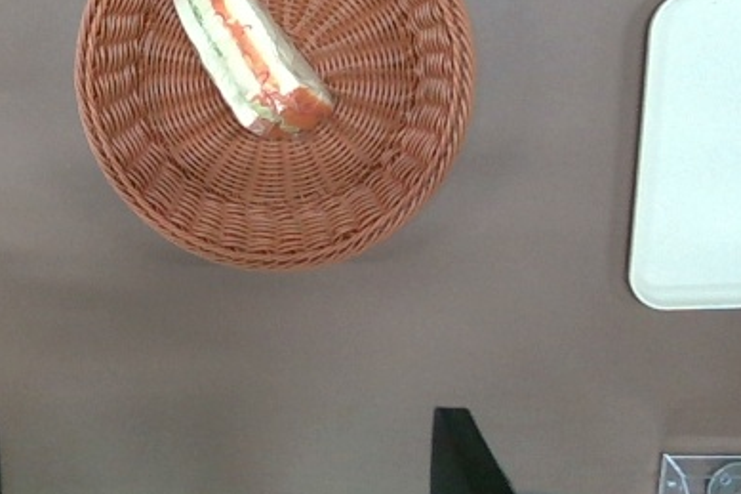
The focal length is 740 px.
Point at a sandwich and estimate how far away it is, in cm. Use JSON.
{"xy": [246, 52], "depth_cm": 48.7}
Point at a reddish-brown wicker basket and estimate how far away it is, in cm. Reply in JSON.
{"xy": [138, 153], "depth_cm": 58.6}
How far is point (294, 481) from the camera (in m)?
0.69
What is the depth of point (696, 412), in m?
0.66
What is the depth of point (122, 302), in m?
0.65
